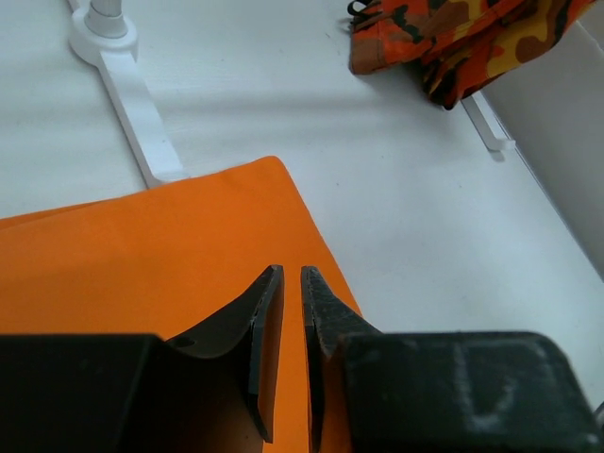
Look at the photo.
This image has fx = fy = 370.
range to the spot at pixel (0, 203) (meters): 0.28
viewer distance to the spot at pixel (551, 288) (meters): 0.49
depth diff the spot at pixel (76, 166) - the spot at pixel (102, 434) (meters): 0.28
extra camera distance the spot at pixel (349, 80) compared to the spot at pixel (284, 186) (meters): 0.16
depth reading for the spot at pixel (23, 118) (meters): 0.31
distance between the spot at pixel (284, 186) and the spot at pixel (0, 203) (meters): 0.23
